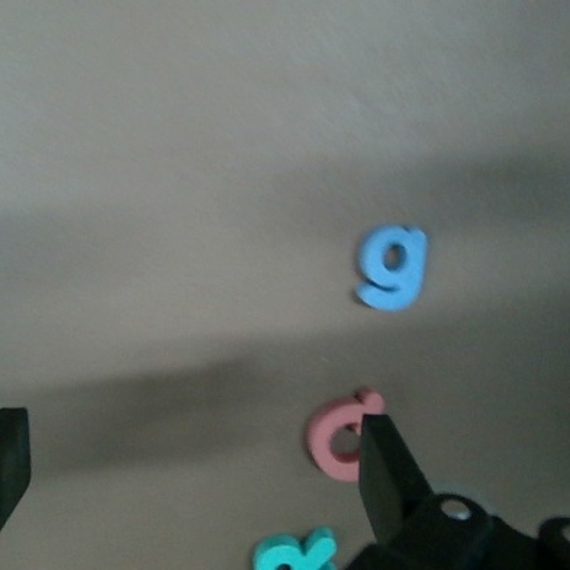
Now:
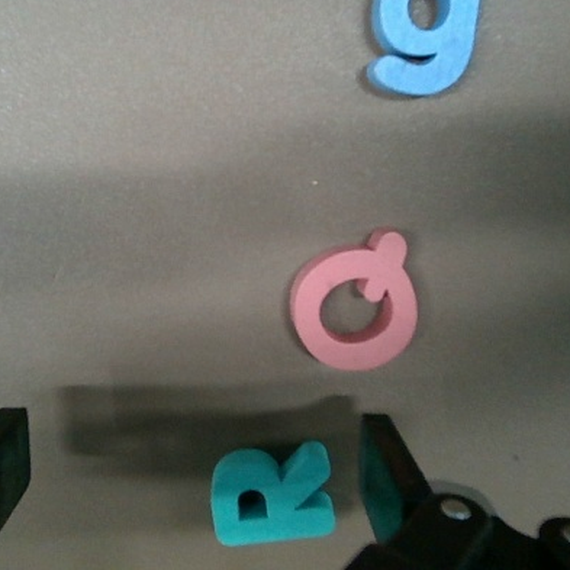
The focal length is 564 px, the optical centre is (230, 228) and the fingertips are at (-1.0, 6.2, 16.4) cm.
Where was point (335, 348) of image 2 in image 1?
[340, 467]
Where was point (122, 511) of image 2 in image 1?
out of view
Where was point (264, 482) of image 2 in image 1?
[291, 557]
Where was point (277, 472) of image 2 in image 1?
[300, 550]
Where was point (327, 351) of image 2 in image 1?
[334, 469]
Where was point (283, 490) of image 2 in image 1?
[305, 562]
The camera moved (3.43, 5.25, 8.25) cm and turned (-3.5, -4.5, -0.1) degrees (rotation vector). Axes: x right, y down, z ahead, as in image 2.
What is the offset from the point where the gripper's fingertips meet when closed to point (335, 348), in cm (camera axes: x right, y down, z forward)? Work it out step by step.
Same point in image 1: (340, 467)
Lens distortion: small
With the camera's turn undone = (340, 467) rotated by (3.5, 4.5, 0.1) degrees = (383, 432)
Shift in y = 432 − 348 = 84 px
Pixels from centre = 432 − 228 = 204 px
Depth = (focal length × move down − pixels from centre × move ahead) ÷ shift = (564 × 5.25 − 204 × 8.25) ÷ 84 = (2961 − 1683) ÷ 84 = 1278 ÷ 84 = 15.2 cm
Right of the camera = (x − centre x) × depth ÷ focal length = (335 − 230) × 15.2 ÷ 564 = 2.8 cm
Down from the camera = (y − centre y) × depth ÷ focal length = (348 − 228) × 15.2 ÷ 564 = 3.2 cm
Offset = (right, down, depth) − fingertips = (2.8, 3.2, 15.2) − (-1.0, 6.2, 16.4) = (3.8, -3.0, -1.2) cm
Is that point where the fingertips would close? no
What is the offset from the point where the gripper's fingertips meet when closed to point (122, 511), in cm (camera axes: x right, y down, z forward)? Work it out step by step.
Same point in image 1: out of view, so can't triangulate
Depth ≈ 16.3 cm
Right of the camera = (x − centre x) × depth ÷ focal length = (122 − 230) × 16.3 ÷ 564 = -3.1 cm
Down from the camera = (y − centre y) × depth ÷ focal length = (511 − 228) × 16.3 ÷ 564 = 8.2 cm
Offset = (right, down, depth) − fingertips = (-3.1, 8.2, 16.3) − (-1.0, 6.2, 16.4) = (-2.1, 2.0, -0.1) cm
Is that point where the fingertips would close? no
